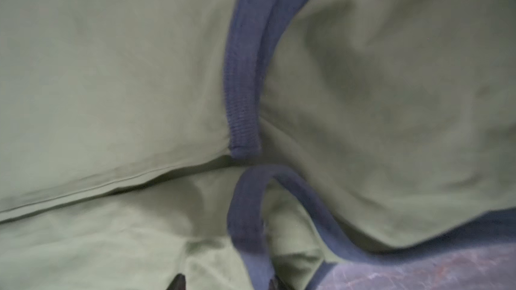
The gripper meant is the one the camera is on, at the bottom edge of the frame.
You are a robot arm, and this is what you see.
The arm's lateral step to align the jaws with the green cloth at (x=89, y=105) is 9 cm left.
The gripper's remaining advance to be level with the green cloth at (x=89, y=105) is 7 cm.
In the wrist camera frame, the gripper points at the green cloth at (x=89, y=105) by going up.
